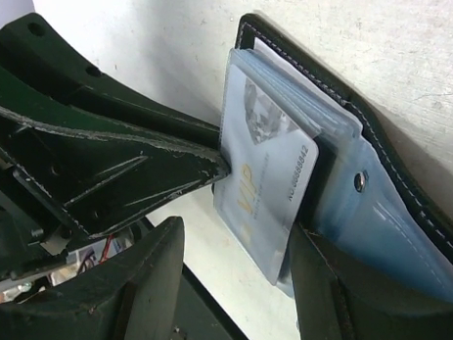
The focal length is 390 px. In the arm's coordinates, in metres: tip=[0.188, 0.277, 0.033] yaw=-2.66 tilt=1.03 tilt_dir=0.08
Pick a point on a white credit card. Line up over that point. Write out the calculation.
White credit card: pixel (270, 154)
Spot straight below the gripper: (266, 213)
Error right in the picture: about 0.002 m
Error up in the picture: about 0.028 m
Picture right, in the arm's axes = (cos(yaw), sin(yaw)) = (cos(-2.66), sin(-2.66)) = (-0.886, -0.463)
Picture up, in the arm's axes = (-sin(yaw), cos(yaw)) = (0.463, -0.886)
Move = error right * picture right + error up * picture up = 0.002 * (-0.886, -0.463) + 0.028 * (0.463, -0.886) = (0.011, -0.026) m
Target = tip + move = (0.188, 0.277) + (0.011, -0.026) = (0.199, 0.251) m
Distance to move = sqrt(0.011^2 + (-0.026)^2) = 0.028 m
Lined up already (within 0.02 m)? 0.028 >= 0.02, so no
